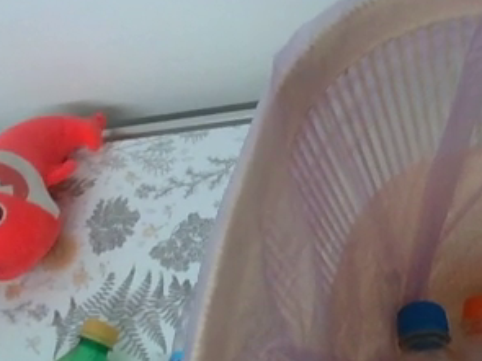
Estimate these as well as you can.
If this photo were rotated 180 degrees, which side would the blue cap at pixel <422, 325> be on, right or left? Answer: Left.
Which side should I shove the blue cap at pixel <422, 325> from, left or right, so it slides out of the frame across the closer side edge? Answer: Left.
